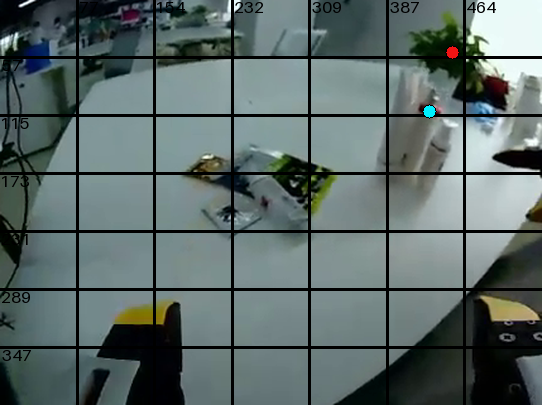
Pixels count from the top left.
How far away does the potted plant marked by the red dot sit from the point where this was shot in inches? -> Roughly 30 inches from the viewpoint.
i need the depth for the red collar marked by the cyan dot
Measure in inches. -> Estimated at 13 inches.
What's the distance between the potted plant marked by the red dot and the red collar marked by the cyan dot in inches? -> roughly 31 inches
